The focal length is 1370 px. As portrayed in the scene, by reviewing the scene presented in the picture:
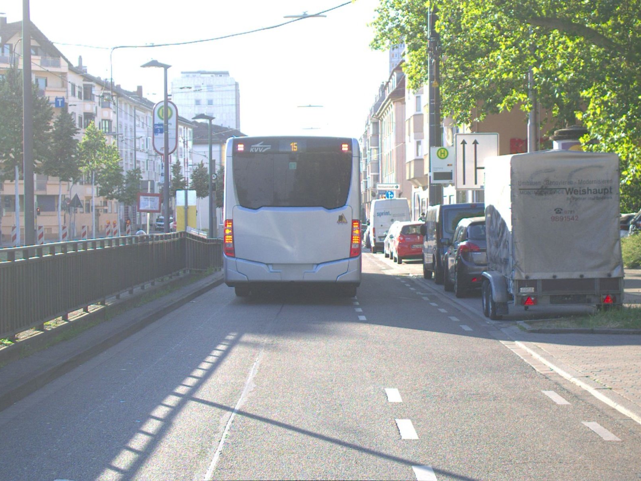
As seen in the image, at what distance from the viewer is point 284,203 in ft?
80.6

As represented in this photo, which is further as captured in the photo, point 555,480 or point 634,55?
point 634,55

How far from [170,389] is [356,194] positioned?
12461mm

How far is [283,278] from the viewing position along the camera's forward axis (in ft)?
80.3

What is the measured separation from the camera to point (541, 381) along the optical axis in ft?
44.1

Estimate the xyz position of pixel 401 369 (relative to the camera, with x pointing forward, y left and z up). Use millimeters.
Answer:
(14313, -843, -1334)

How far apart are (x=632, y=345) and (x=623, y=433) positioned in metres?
6.87

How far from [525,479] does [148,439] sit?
9.27 ft

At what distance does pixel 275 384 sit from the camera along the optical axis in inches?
507

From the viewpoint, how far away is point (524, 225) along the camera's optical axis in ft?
65.5

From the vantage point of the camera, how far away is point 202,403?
446 inches

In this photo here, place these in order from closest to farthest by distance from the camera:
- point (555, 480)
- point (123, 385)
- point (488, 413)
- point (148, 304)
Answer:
point (555, 480), point (488, 413), point (123, 385), point (148, 304)

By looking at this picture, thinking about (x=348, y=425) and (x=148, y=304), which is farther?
(x=148, y=304)

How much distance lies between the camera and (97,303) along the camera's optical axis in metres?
18.1

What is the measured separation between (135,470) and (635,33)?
33.5 metres

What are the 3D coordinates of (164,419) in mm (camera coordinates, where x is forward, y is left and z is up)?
(10487, 1196, -1356)

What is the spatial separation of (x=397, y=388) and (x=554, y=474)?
438 cm

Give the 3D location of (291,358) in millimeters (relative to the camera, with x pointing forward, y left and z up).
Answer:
(15327, 323, -1310)

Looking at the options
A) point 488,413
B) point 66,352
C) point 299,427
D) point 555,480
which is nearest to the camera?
point 555,480

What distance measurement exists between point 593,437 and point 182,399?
11.7ft

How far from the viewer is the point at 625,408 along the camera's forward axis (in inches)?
445

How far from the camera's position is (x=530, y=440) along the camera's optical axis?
32.0 feet

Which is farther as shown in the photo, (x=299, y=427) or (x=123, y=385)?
(x=123, y=385)
